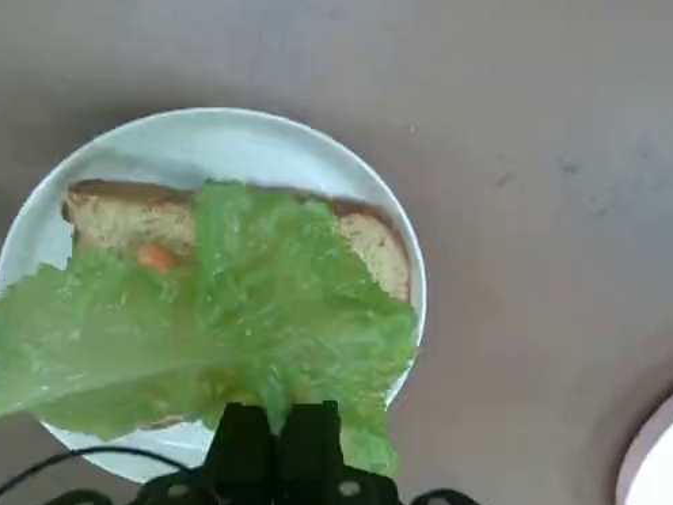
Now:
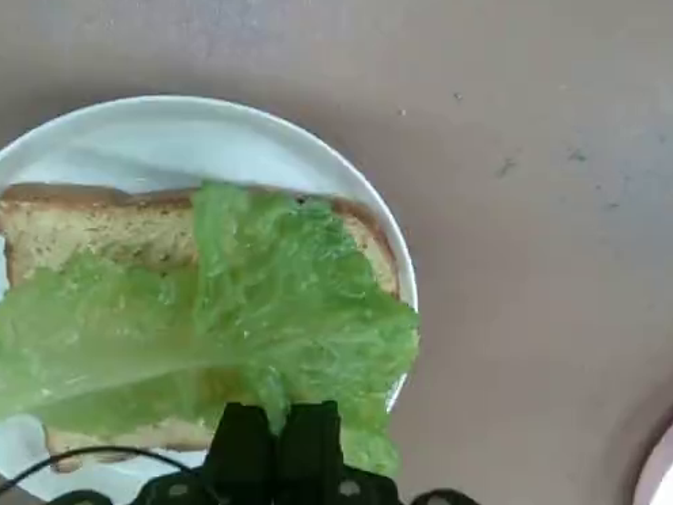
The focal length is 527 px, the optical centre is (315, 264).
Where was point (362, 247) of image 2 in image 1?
[378, 246]
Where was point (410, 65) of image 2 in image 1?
[425, 87]
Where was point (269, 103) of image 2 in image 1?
[302, 117]
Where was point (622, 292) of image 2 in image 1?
[607, 292]
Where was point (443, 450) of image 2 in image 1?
[443, 430]
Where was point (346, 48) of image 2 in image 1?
[370, 71]
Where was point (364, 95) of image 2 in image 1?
[384, 112]
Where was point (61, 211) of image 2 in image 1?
[122, 204]
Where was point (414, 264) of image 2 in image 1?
[425, 263]
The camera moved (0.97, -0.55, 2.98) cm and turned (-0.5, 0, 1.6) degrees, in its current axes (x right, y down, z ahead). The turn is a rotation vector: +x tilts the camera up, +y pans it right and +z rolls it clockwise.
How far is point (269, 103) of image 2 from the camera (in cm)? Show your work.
In image 1: (302, 117)
Lens distortion: small
With the camera's turn undone = (302, 117) rotated by (0.5, 0, -1.6) degrees = (298, 112)
Shift in x = 298 - 269 = 29 px
Pixels from centre = 298 - 315 = -17 px
Depth = (focal length · move right - pixels from centre · move ahead) / shift = (527 · 0.97 - (-17) · 2.98) / 29 = (511.19 - (-50.66)) / 29 = 561.85 / 29 = 19.4 cm
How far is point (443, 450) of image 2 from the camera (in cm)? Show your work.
In image 1: (443, 430)
Lens distortion: small
With the camera's turn undone = (443, 430) rotated by (0.5, 0, -1.6) degrees = (447, 421)
Shift in y = 421 - 450 = -29 px
Pixels from centre = 421 - 264 = 157 px
Depth = (focal length · move down - pixels from centre · move ahead) / shift = (527 · (-0.55) - 157 · 2.98) / (-29) = (-289.85 - 467.86) / (-29) = -757.71 / (-29) = 26.1 cm
